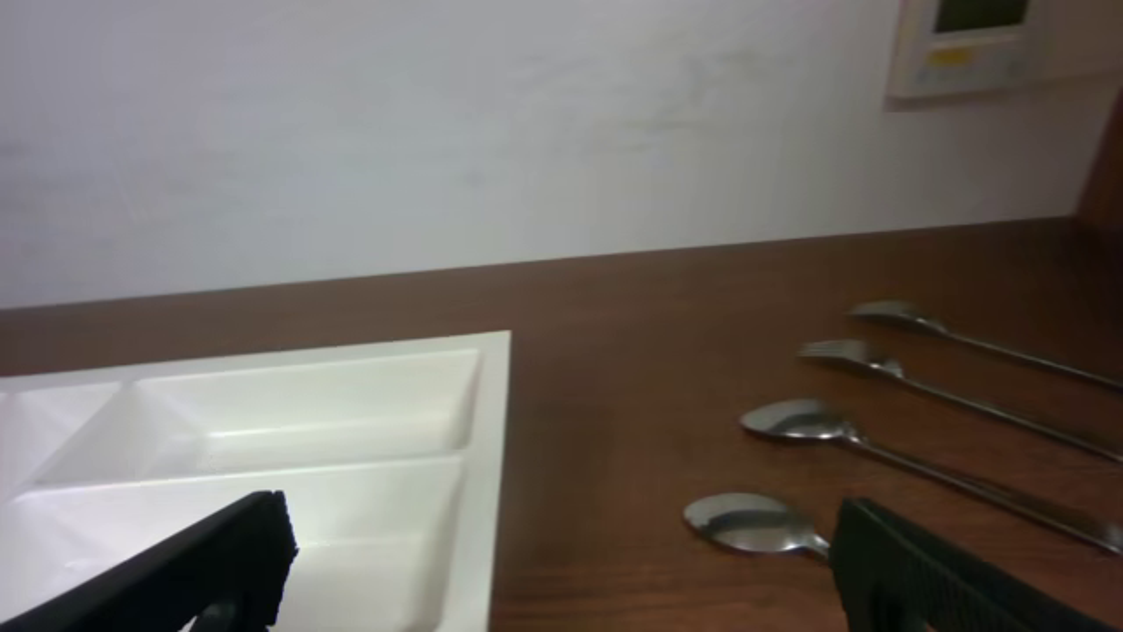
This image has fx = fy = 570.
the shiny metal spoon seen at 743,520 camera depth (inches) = 11.7
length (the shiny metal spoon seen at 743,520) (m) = 0.064
